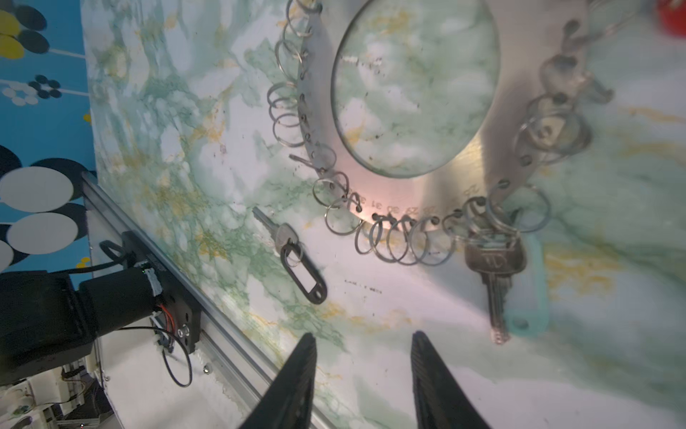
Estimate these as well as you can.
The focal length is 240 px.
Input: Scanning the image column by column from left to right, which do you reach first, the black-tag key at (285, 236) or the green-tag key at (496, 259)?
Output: the black-tag key
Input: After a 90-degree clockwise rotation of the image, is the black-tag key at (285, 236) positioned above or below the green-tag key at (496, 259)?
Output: above
